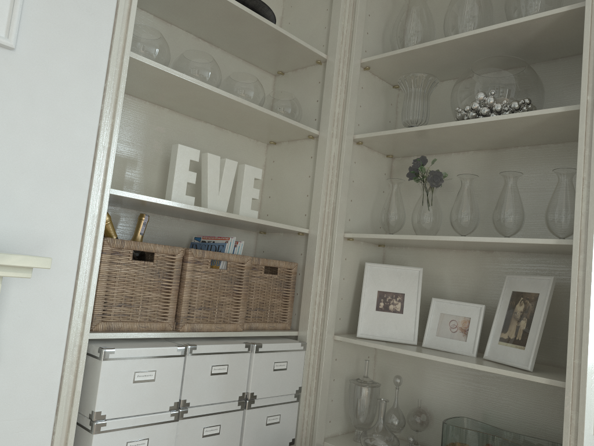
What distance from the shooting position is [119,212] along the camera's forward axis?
6.03ft

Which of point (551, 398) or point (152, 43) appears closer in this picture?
point (152, 43)

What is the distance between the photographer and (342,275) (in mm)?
2110

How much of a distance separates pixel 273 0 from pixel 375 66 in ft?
2.00

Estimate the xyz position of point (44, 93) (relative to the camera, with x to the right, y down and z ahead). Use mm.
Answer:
(-632, -323, 1287)

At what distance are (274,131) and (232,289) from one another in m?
0.70

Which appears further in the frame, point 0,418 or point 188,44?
point 188,44

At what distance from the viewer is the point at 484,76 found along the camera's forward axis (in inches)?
69.8

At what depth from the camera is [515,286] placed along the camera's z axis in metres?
1.77

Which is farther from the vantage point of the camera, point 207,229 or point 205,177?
point 207,229

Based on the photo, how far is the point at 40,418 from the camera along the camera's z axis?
4.23ft

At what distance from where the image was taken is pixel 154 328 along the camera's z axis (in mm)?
1597

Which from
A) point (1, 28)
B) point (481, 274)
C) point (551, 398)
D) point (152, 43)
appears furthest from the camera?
point (481, 274)

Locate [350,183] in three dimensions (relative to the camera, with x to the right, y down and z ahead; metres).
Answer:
(0.22, -0.17, 2.15)

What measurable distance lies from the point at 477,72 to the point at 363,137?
0.50 meters

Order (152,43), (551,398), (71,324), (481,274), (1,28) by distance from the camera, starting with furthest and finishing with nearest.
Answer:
(481,274), (551,398), (152,43), (71,324), (1,28)

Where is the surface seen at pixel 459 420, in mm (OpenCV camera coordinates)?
(592, 718, 1871)

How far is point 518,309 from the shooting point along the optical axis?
172 cm

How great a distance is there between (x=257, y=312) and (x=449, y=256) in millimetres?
818

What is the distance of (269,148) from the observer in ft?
7.70

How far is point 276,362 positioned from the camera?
6.03ft

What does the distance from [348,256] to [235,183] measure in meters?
0.58

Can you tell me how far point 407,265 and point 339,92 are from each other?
797 mm
